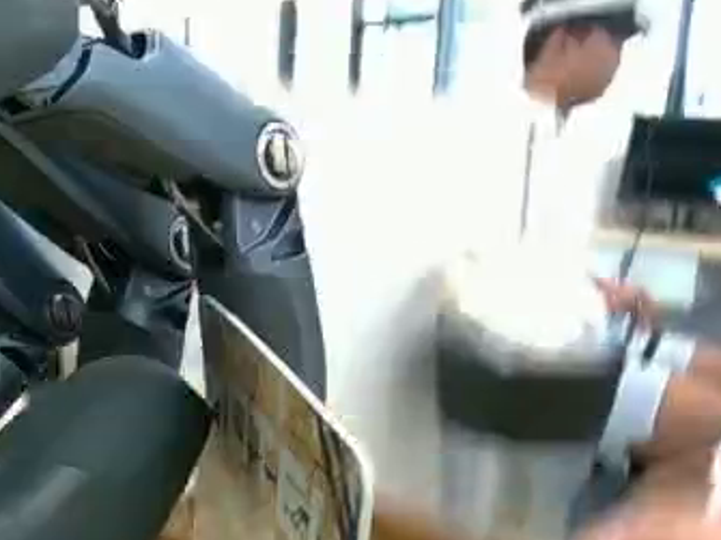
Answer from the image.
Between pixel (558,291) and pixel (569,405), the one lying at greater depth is pixel (558,291).
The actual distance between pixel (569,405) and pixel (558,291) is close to 8 cm.
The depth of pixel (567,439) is 40 cm.
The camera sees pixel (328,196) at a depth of 43 cm.
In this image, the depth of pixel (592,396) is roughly 40 cm.
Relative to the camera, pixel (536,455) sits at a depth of 40 cm.
